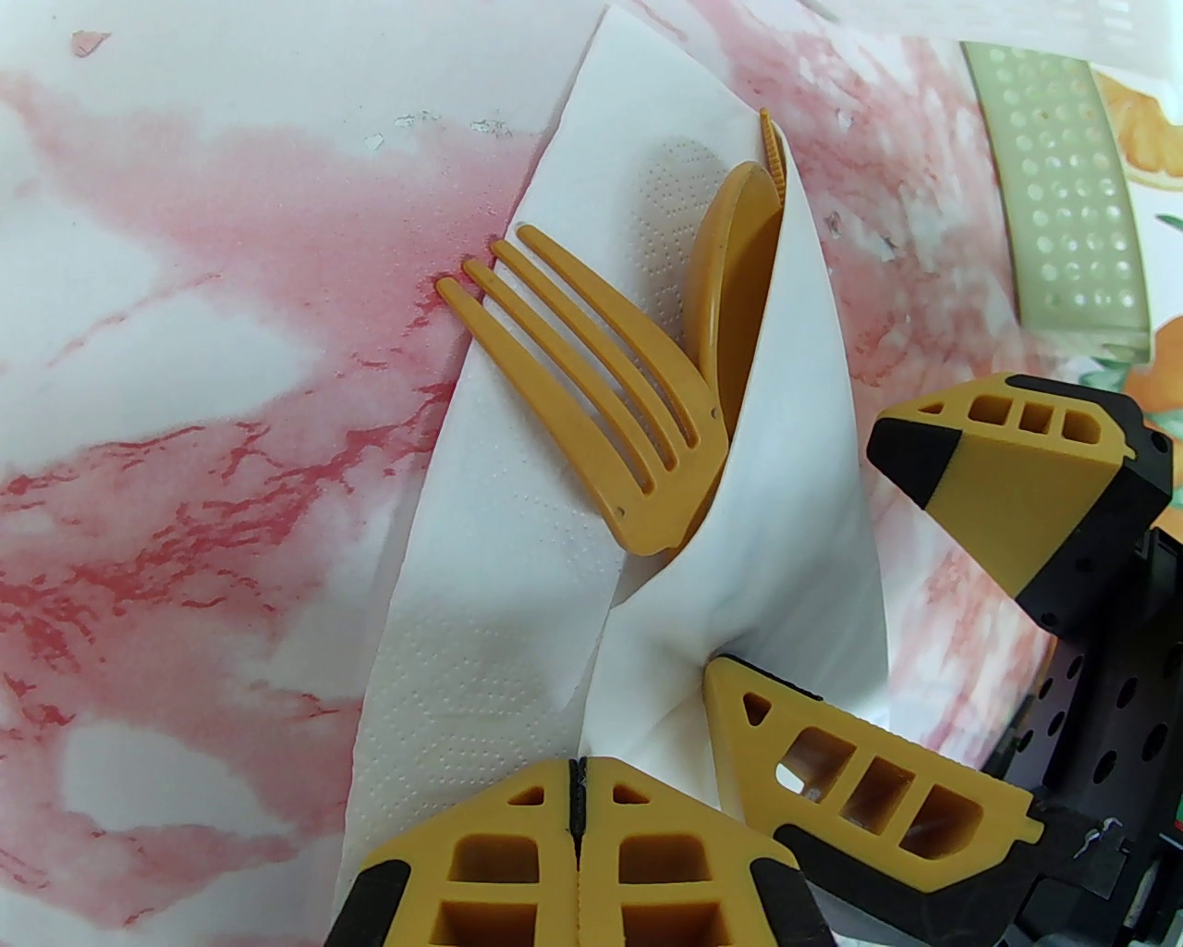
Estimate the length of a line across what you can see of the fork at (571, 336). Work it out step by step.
Real span: about 4.7 cm
Edges: (502, 239), (697, 511)
Span in pixels = sqrt((697 - 502)^2 + (511 - 239)^2) = 335 px
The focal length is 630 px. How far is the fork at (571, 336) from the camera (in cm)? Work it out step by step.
Depth = focal length * real span / span in pixels = 630 * 4.7 / 335 = 8.8 cm
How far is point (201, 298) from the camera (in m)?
0.058
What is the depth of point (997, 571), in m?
0.130
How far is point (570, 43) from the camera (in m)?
0.084
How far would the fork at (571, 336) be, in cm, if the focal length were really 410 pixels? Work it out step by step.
Depth = focal length * real span / span in pixels = 410 * 4.7 / 335 = 5.8 cm
